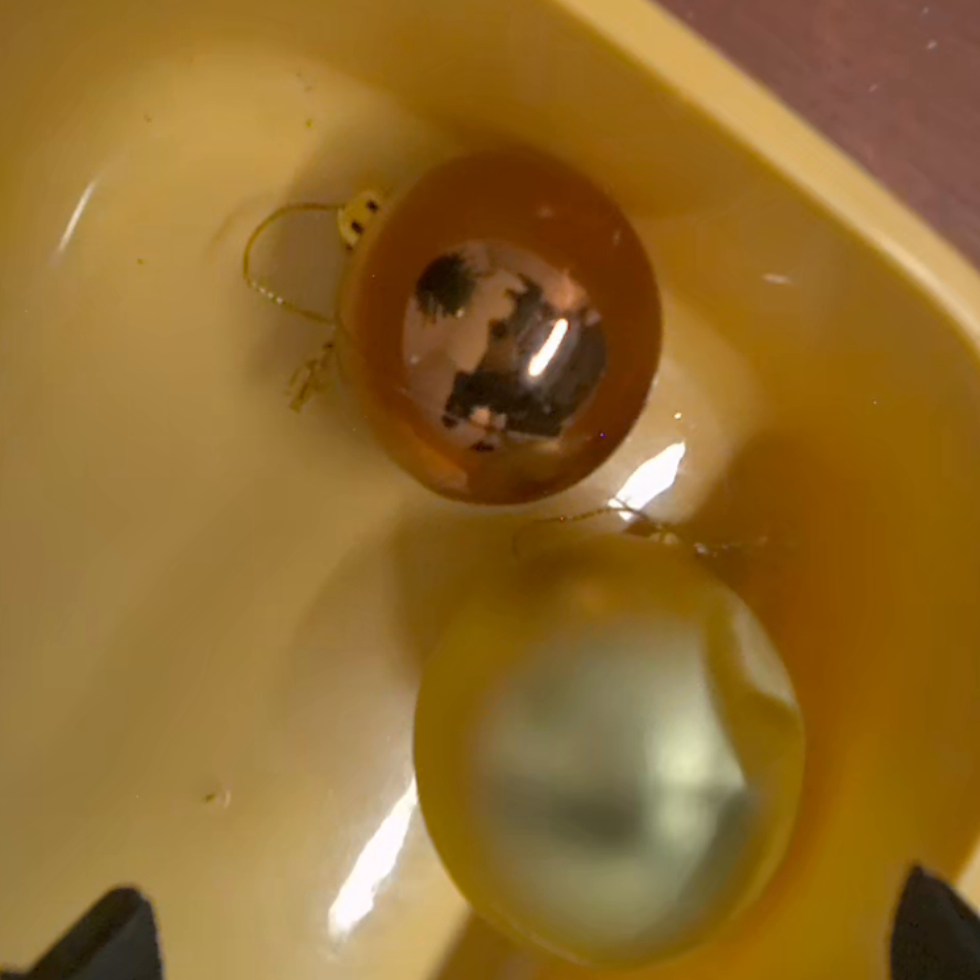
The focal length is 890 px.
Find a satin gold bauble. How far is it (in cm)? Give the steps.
Location: (606, 698)
Edge pixels: (425, 817), (790, 687)
Span in pixels = √((790 - 425)² + (817 - 687)²) = 387 px
True span ≈ 5.5 cm
Distance = focal length × true span / span in pixels = 890 × 5.5 / 387 = 12.6 cm
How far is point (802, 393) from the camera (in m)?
0.150
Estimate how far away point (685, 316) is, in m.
0.155
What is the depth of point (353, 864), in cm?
16.2
